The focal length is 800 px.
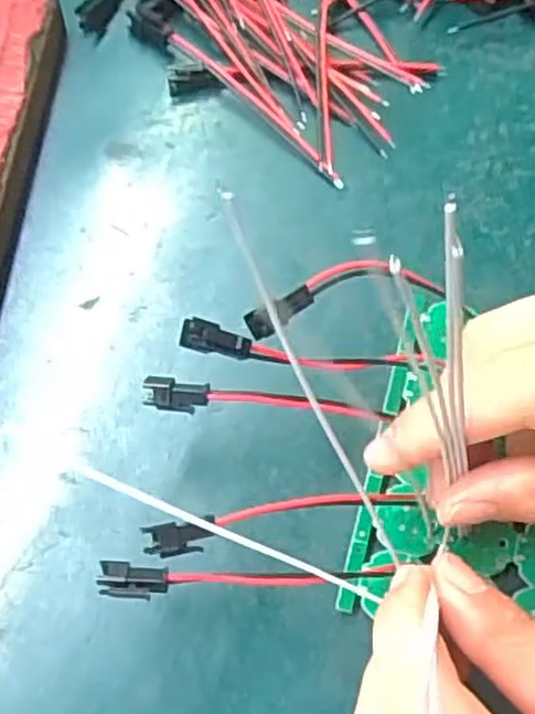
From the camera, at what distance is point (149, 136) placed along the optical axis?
30.7 cm

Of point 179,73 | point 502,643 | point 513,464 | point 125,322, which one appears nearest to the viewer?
point 502,643

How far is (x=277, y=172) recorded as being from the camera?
0.304 meters

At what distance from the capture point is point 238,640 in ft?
0.783

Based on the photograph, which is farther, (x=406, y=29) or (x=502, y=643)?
(x=406, y=29)

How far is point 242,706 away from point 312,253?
0.512 feet

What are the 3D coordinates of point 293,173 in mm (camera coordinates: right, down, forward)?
(10, -65, 304)

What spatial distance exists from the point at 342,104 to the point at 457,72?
0.154 ft

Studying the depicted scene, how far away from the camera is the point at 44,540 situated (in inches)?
9.80

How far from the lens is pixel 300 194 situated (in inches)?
11.85

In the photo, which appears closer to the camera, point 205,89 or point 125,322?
point 125,322

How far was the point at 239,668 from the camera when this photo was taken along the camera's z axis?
23.6cm

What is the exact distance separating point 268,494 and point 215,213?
10.3 centimetres

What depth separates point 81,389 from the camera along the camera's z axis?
0.270m

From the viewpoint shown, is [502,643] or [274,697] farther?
[274,697]

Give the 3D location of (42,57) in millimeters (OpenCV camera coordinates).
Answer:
(-79, -104, 300)

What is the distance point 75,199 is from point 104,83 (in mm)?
48

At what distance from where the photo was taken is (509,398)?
192 millimetres

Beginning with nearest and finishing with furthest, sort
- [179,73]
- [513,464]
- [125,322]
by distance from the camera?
[513,464] → [125,322] → [179,73]

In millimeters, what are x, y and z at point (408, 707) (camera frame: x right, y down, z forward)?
(31, 77, 169)

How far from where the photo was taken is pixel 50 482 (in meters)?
0.256

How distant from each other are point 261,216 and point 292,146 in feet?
0.096

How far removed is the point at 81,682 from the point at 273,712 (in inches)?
2.32
